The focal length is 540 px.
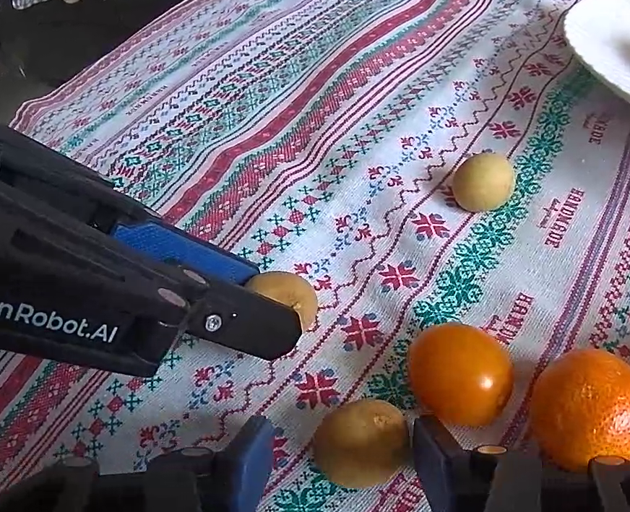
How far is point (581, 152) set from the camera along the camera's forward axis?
0.765 ft

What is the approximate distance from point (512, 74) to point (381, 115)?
0.277 feet

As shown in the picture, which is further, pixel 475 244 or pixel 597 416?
pixel 475 244

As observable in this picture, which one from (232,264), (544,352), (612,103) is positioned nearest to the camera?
(544,352)

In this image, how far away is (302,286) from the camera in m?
0.184

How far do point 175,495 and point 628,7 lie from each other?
356mm

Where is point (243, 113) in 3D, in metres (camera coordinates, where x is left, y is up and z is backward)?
(0.045, 0.091, -0.330)

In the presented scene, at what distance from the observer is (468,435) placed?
0.154 m

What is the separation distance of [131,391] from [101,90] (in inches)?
13.33

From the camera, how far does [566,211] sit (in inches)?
8.39

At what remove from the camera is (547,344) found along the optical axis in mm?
170

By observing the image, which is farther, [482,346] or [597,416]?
[482,346]

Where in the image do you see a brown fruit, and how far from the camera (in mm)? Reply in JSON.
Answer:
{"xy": [361, 443], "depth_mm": 144}

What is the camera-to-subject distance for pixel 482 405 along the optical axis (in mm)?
147

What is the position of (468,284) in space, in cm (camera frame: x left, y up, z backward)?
(-5.8, -1.0, -19.8)

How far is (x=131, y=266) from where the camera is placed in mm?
115

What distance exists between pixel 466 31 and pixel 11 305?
34.1 centimetres

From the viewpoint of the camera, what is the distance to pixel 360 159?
0.251 m
